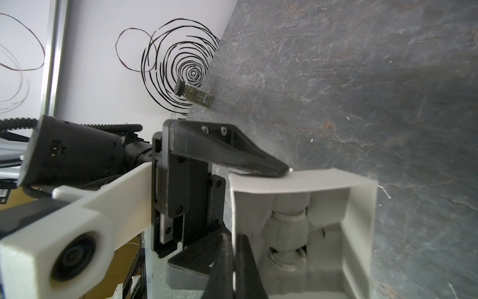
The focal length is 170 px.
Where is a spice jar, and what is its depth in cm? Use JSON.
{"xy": [195, 95], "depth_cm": 48.5}
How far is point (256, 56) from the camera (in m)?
0.396
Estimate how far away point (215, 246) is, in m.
0.153
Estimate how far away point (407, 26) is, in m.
0.193
